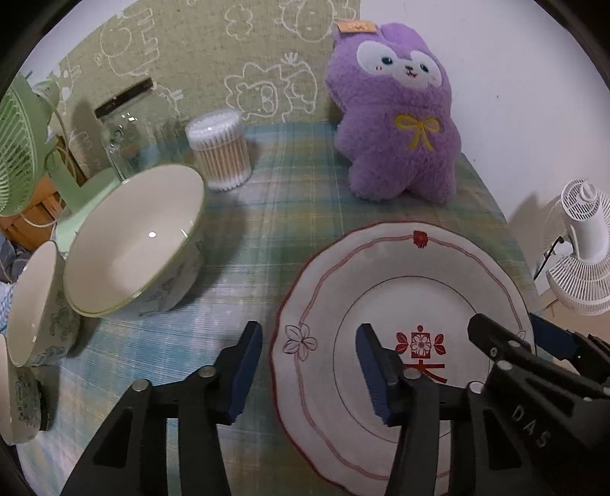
Q1. How far is the surface at (488,322) from where the picture was taken?
A1. Approximately 10.3 centimetres

Q2. Which one's nearer, the surface at (268,171) or the surface at (225,376)?
A2. The surface at (225,376)

Q3. Report the depth difference of the surface at (221,253) with respect to the surface at (427,255).
A3. Approximately 3.5 centimetres

Q4. How far from the camera would you say the surface at (166,294) is?
A4. Approximately 11.3 centimetres

Q5. the depth at the surface at (339,214)?
A5. Approximately 20.4 centimetres

Q6. How far would I have to move to get from the surface at (268,171) to the surface at (225,376) in a straight line?
A6. Approximately 22.4 centimetres

